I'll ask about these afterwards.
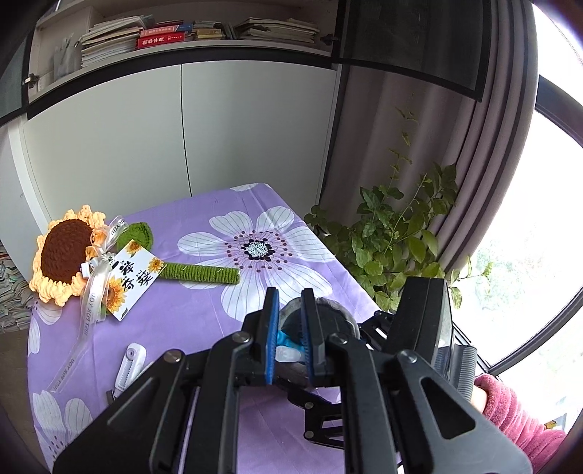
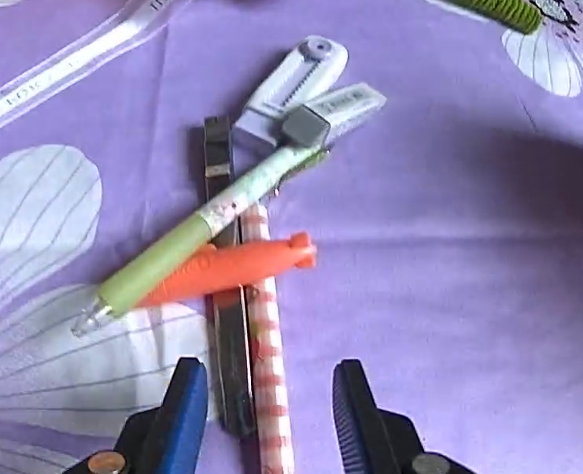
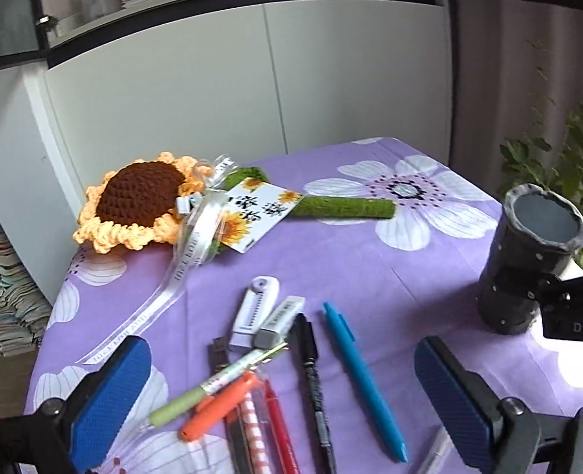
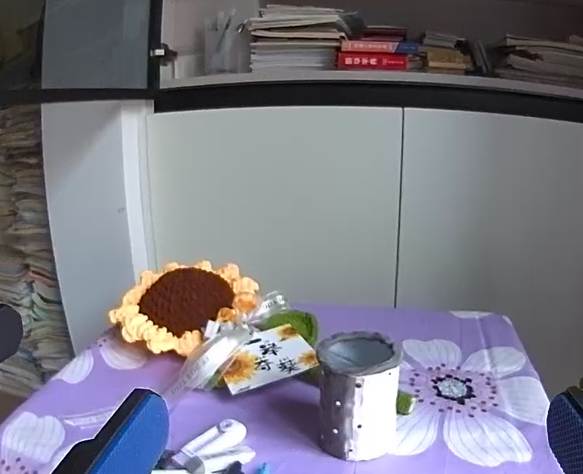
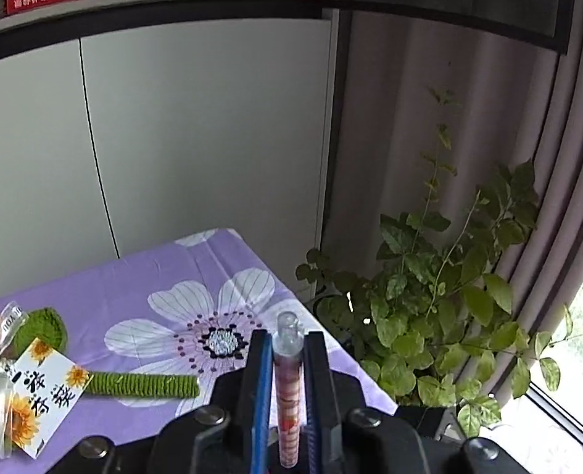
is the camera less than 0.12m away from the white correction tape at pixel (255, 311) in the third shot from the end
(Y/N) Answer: N
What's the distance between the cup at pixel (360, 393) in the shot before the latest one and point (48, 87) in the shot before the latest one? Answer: 0.625m
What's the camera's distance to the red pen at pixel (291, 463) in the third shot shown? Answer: 0.153m
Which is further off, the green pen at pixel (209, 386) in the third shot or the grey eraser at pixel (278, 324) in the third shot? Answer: the grey eraser
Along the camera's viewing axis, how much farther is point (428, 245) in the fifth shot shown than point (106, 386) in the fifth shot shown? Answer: 0.303m
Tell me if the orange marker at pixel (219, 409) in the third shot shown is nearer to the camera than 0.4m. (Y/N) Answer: Y
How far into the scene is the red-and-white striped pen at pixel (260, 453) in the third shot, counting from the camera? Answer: 0.160m
